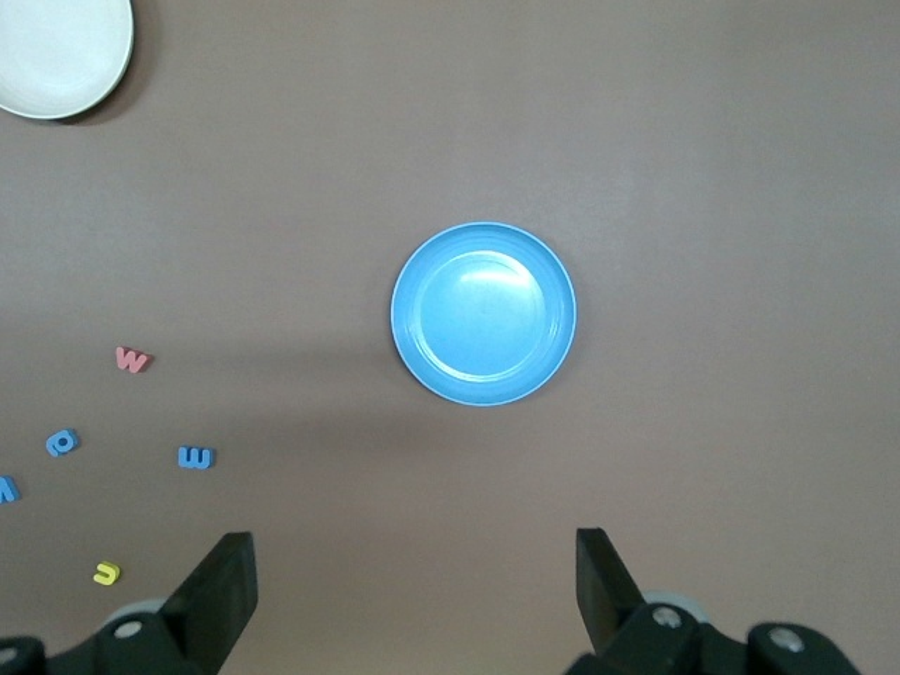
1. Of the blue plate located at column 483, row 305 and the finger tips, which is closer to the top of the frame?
The blue plate located at column 483, row 305.
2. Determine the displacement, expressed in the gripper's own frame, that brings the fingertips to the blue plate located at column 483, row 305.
4.8cm to the right; 4.6cm up; 44.0cm forward.
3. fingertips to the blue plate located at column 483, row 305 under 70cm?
Yes.
